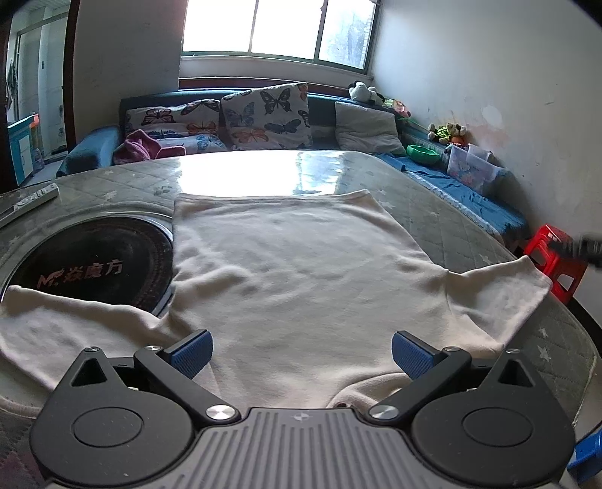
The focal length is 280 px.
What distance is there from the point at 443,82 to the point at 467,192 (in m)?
1.096

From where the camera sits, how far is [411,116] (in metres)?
2.167

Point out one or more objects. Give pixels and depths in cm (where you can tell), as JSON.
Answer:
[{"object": "black round hob", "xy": [93, 270], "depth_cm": 22.3}, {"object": "blue sofa", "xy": [322, 120], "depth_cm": 184.5}, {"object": "remote control", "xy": [34, 200]}, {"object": "table", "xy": [470, 234], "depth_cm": 39.7}, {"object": "cream short-sleeved shirt", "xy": [301, 270], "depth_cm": 25.9}, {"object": "red stool", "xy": [556, 263]}]

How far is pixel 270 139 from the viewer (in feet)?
5.339

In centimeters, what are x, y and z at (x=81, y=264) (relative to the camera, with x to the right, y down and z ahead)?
(-23.0, -0.1, 22.5)

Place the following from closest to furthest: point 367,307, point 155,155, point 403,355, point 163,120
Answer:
1. point 403,355
2. point 367,307
3. point 155,155
4. point 163,120

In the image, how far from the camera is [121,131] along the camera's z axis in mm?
1244

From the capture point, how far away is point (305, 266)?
0.264 meters

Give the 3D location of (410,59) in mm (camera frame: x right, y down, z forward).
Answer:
(1008, -1910, 1926)

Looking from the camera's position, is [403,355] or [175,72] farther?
[175,72]

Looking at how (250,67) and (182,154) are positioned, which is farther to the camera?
(250,67)

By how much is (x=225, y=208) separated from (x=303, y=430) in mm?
312

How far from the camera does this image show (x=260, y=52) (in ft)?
6.449

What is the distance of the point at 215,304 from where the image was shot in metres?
0.210

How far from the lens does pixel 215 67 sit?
5.965ft

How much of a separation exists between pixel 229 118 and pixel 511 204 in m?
1.996

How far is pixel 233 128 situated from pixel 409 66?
1.794m

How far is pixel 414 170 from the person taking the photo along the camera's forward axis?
165.4 cm
